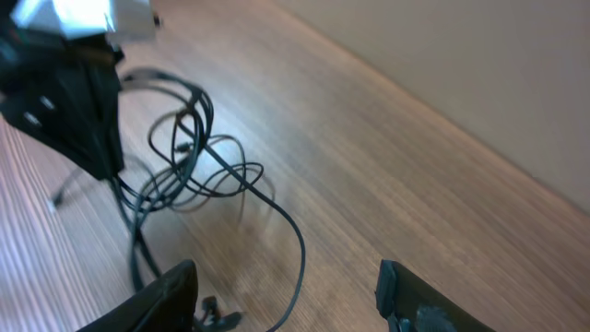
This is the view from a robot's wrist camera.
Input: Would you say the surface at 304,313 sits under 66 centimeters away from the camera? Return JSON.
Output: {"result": true}
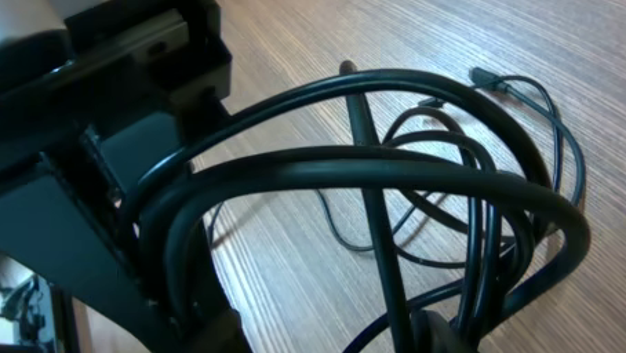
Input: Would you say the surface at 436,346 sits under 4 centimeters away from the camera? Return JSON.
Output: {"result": false}
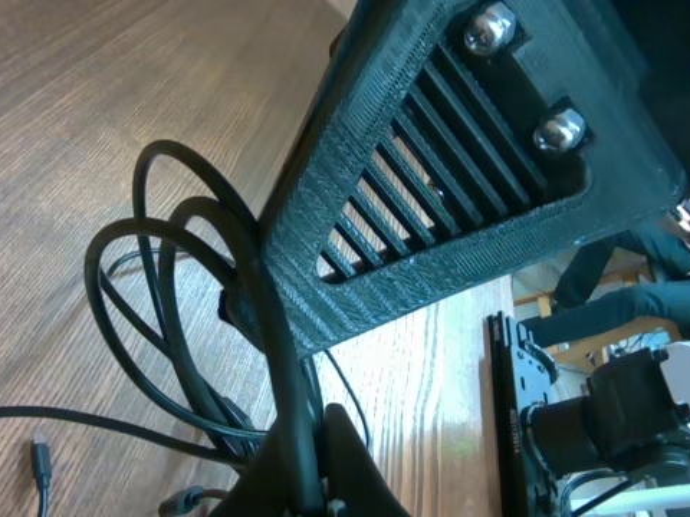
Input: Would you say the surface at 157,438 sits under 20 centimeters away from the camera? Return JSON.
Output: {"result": false}
